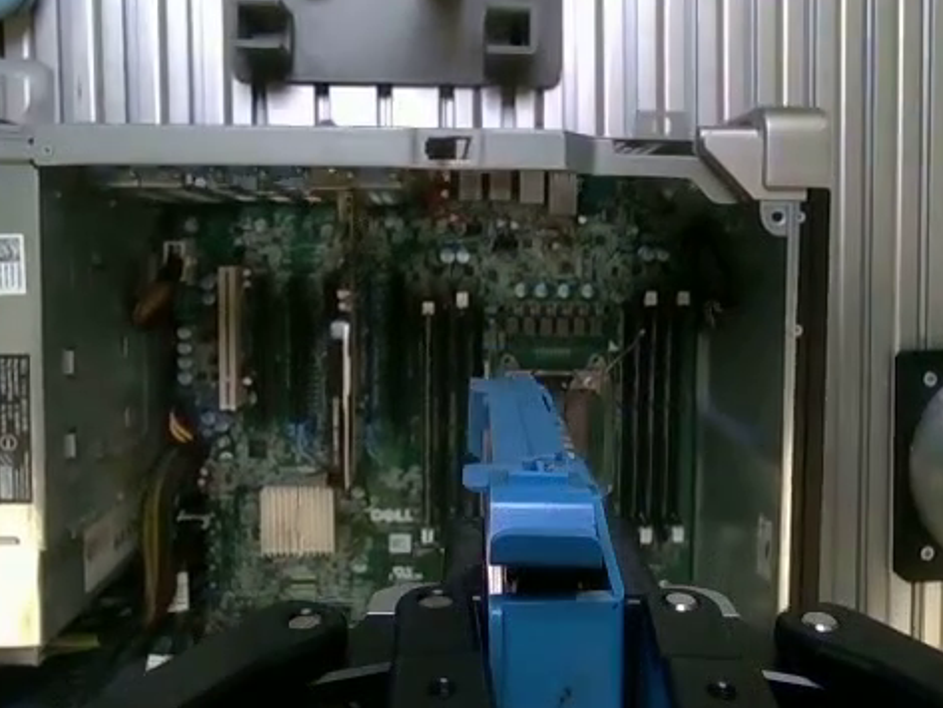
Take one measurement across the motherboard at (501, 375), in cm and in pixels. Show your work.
Physical size ≈ 32.3 cm
Edges: (175, 401), (694, 361)
Apparent size = sqrt((694 - 175)^2 + (401 - 361)^2) = 521 px
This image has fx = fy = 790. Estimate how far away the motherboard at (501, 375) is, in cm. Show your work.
Depth = focal length * physical size / apparent size = 790 * 32.3 / 521 = 49.0 cm
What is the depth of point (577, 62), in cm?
50.2
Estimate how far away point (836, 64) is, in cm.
51.1
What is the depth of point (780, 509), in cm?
35.3
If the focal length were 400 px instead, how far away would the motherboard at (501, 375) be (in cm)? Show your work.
Depth = focal length * physical size / apparent size = 400 * 32.3 / 521 = 24.8 cm
